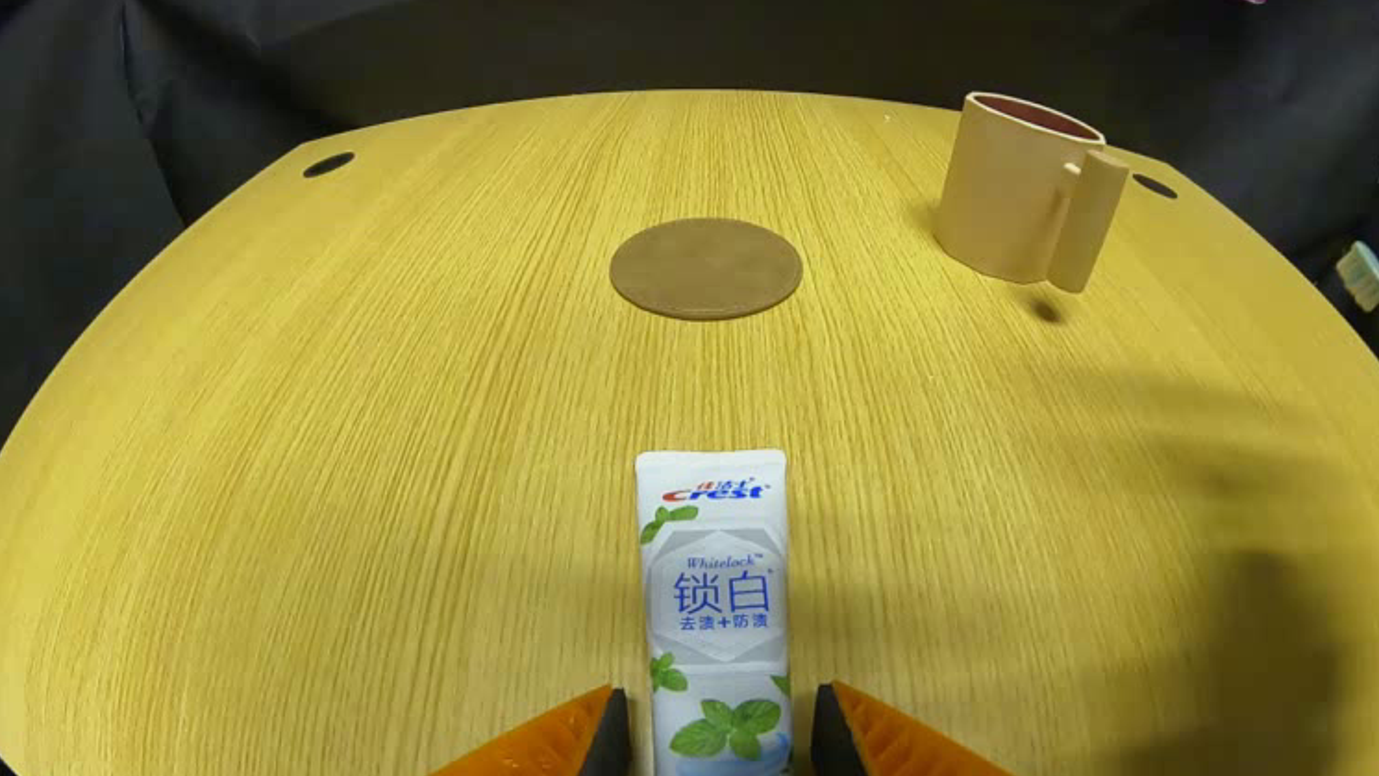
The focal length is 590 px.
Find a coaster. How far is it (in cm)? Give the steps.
Pixel: (706, 271)
Endpoints: (609, 269), (802, 269)
Size in pixels = 802 - 609 = 193 px
Actual size: about 8.9 cm
Distance = focal length * actual size / size in pixels = 590 * 8.9 / 193 = 27.2 cm
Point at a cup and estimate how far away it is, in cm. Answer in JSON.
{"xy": [1013, 213], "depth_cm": 23.7}
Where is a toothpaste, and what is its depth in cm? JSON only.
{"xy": [717, 671], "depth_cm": 13.2}
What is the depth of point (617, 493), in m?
0.183
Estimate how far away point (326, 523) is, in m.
0.169
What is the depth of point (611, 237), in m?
0.278
